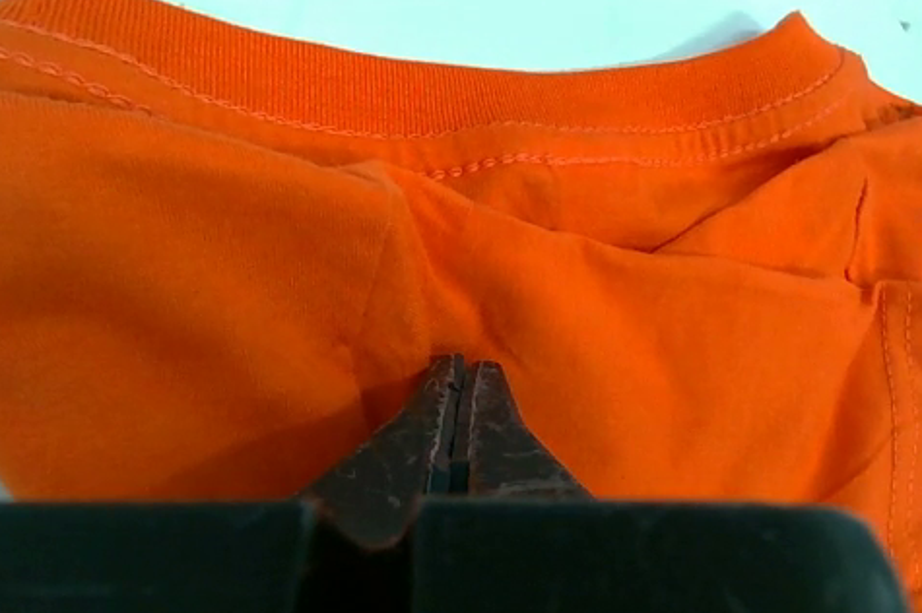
the orange cloth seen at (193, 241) fingertip range = 5.7cm
